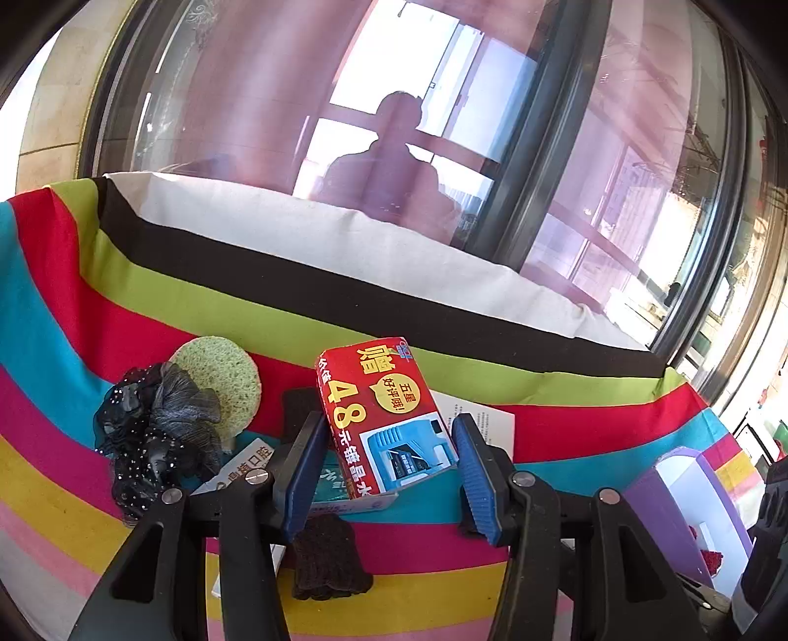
To slide the green round sponge away from the centre of the photo, which side of it should I push, right or left? Return JSON.
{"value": "right"}
Ignoring the half of the frame that the black scrunchie is in, which half remains to look at, left or right? Return JSON.
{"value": "right"}
